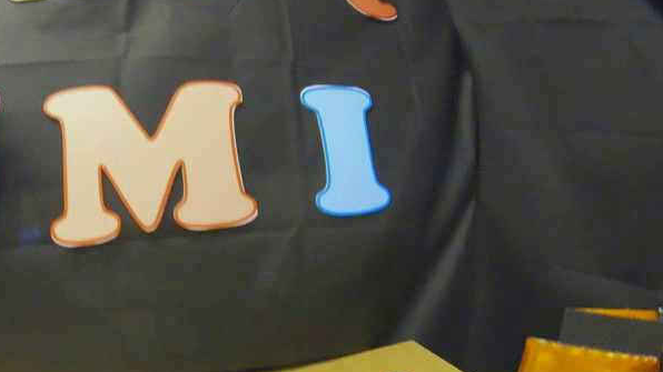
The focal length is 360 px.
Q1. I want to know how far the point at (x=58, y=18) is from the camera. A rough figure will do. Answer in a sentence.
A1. It's 428mm away.

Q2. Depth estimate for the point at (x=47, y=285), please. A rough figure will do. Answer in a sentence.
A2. The depth is 425mm.

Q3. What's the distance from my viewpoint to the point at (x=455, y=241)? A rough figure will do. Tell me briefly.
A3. 802mm.

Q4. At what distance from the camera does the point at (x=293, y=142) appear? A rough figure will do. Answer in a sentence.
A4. Its depth is about 634mm.

